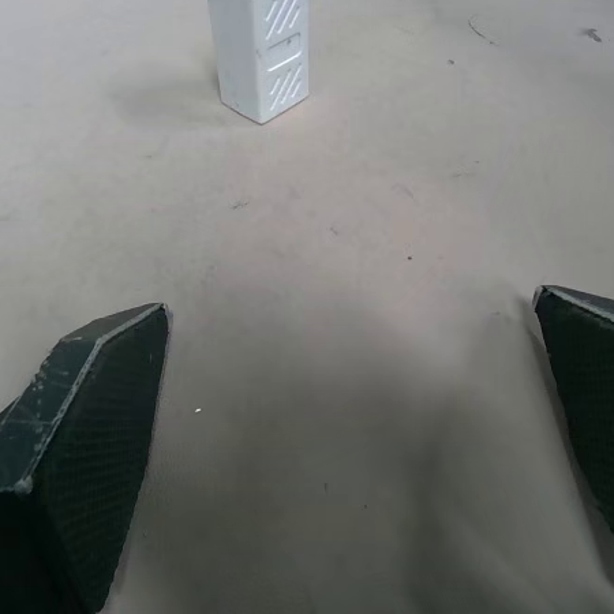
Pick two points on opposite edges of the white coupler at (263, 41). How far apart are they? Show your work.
Actual size: about 2.4 cm
Endpoints: (213, 41), (307, 41)
Size in the image = 307 - 213 = 94 px
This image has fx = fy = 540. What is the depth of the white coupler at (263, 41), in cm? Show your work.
Distance from the camera = focal length * actual size / size in the image = 540 * 2.4 / 94 = 13.8 cm
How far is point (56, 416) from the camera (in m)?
0.062
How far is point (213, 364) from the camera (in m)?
0.100
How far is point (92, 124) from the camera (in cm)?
14.8
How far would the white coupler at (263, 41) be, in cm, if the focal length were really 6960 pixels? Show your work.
Distance from the camera = focal length * actual size / size in the image = 6960 * 2.4 / 94 = 177.7 cm
